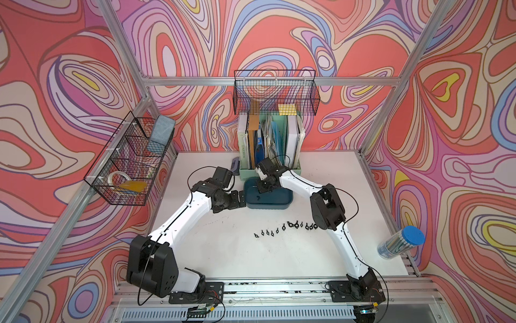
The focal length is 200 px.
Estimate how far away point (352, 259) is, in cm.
64.8
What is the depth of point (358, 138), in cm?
121.2
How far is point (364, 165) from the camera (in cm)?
119.9
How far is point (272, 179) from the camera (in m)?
0.795
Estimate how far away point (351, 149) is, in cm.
127.0
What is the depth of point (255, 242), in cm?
88.5
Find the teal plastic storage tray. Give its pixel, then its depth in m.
(276, 197), 1.013 m
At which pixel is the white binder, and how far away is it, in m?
(291, 143), 0.971 m
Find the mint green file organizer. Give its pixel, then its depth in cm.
(260, 137), 98.2 cm
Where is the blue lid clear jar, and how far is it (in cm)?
(404, 240), 69.8 cm
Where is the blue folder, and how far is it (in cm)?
(260, 151), 97.8 cm
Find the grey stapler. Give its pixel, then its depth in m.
(235, 169), 1.078 m
